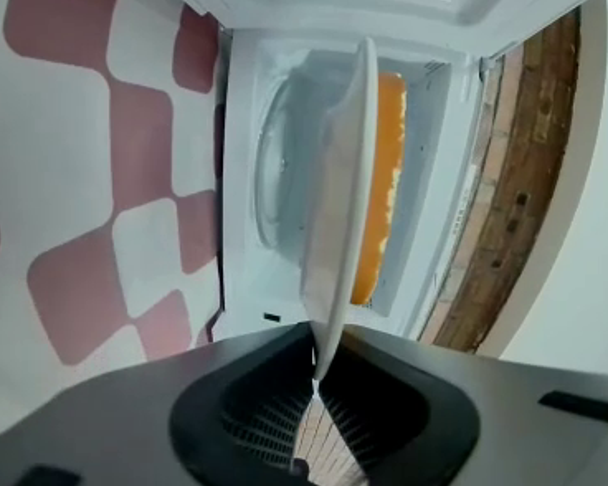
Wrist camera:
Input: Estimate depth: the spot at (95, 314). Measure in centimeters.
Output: 14.3
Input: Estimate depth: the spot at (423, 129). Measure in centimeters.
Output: 20.6
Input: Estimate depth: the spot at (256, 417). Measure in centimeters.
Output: 8.1
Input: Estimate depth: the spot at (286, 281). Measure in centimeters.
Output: 33.3
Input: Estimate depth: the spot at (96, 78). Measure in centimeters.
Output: 9.8
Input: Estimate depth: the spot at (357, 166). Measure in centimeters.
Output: 6.8
